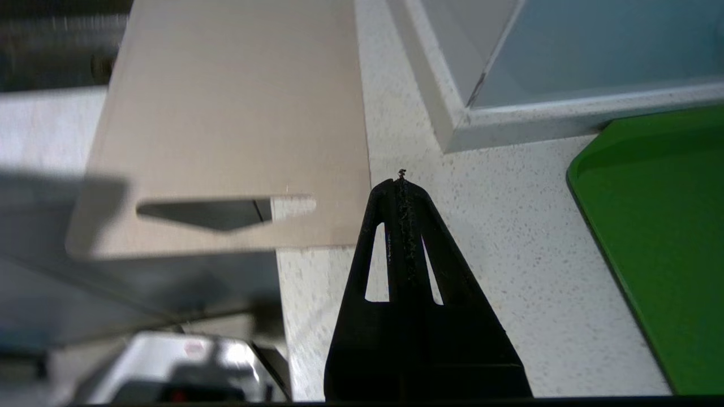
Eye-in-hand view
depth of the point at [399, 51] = 40.9cm
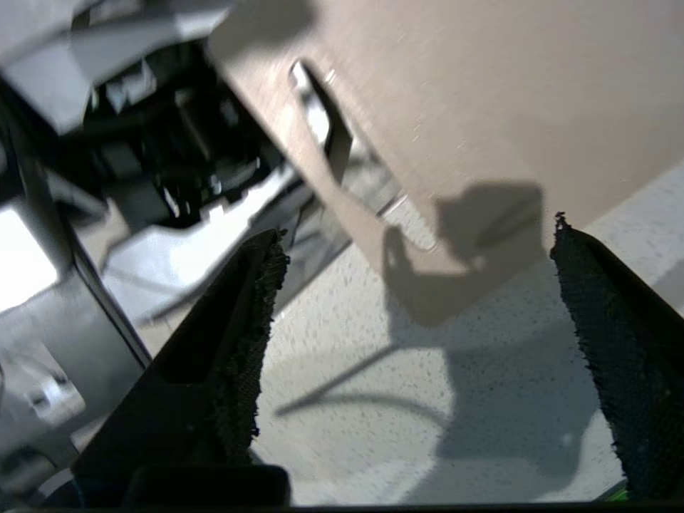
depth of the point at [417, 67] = 29.6cm
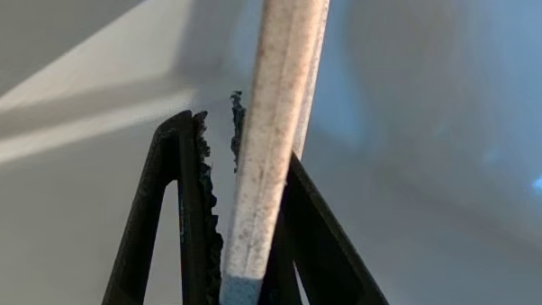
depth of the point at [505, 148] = 63.1cm
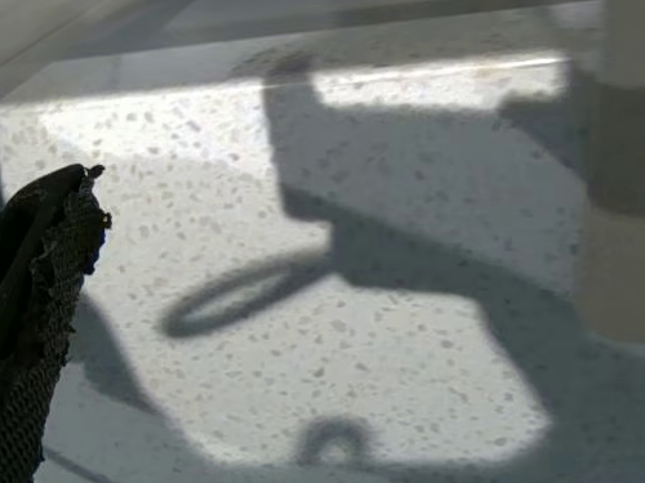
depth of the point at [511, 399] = 25.8cm
